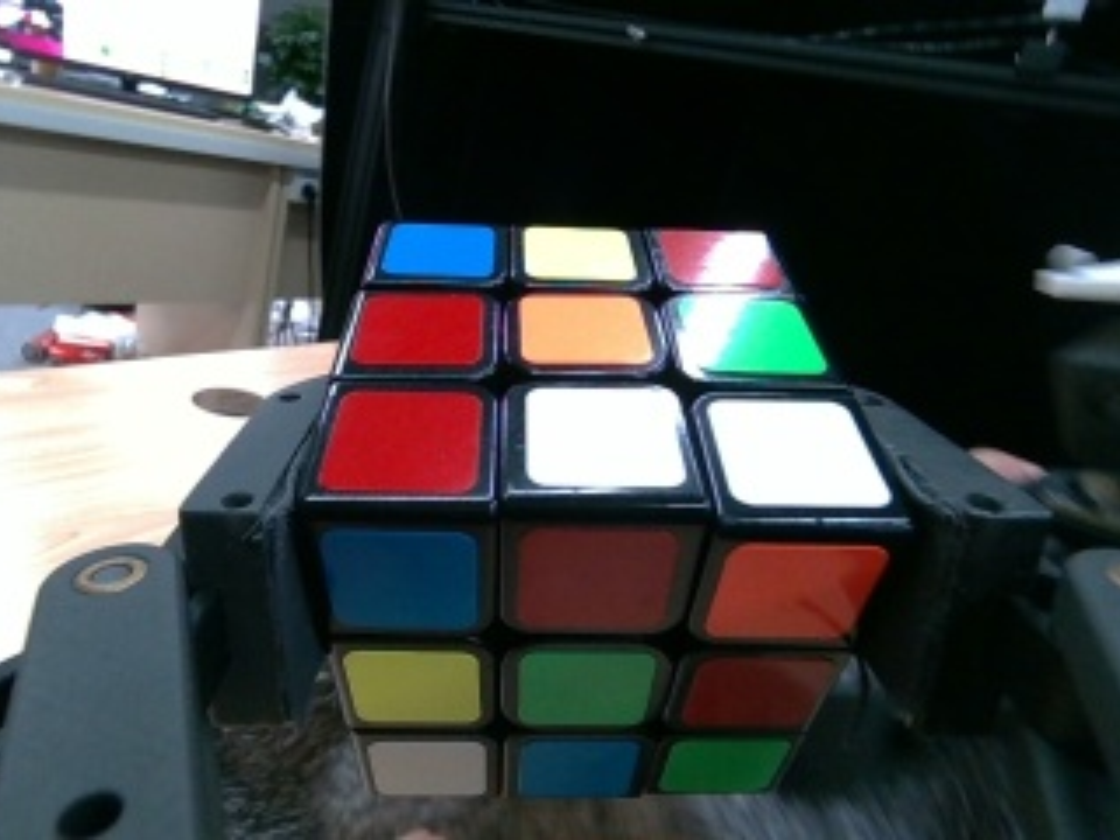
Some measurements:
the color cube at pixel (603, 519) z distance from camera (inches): 3.0
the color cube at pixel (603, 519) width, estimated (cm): 6.0
